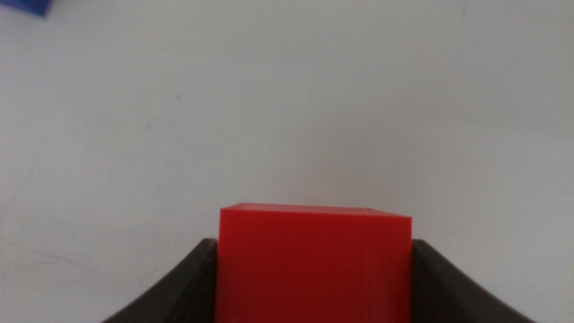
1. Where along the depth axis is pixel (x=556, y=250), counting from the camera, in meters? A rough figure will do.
0.20 m
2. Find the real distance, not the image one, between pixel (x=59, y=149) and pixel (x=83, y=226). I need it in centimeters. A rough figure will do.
4 cm
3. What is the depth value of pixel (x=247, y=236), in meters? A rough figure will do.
0.11 m
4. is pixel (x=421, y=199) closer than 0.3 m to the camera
Yep
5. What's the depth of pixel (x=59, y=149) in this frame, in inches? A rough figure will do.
8 in
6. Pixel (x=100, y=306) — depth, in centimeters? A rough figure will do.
20 cm
